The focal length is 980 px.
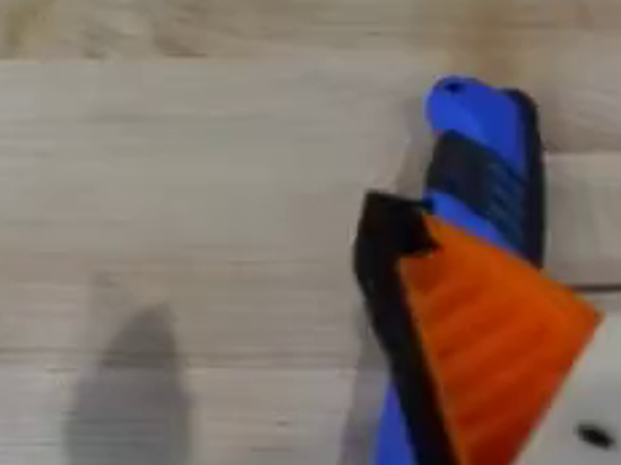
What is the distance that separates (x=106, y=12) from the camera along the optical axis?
436mm

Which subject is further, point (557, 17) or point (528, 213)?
point (557, 17)

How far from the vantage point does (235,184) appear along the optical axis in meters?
0.422

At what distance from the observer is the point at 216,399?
398 mm

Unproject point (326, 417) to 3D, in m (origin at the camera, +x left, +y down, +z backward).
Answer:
(-0.005, 0.072, -0.401)

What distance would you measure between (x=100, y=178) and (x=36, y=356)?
0.262ft

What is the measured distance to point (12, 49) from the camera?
0.427m

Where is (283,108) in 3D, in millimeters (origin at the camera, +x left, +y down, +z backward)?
(12, -54, -433)

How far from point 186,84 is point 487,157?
13.1cm

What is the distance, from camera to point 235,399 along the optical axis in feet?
1.310

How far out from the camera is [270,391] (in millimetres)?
402

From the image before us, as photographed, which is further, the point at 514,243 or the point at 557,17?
the point at 557,17

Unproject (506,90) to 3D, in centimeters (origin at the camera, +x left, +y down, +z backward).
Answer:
(-7.6, -5.7, -40.8)

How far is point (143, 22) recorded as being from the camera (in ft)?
1.432

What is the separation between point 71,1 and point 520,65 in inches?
7.95

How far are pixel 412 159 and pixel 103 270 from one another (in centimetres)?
13.9

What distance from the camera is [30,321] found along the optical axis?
0.398 metres

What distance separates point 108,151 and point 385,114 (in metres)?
0.121

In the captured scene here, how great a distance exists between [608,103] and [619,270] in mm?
73

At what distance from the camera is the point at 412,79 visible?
44.2 cm
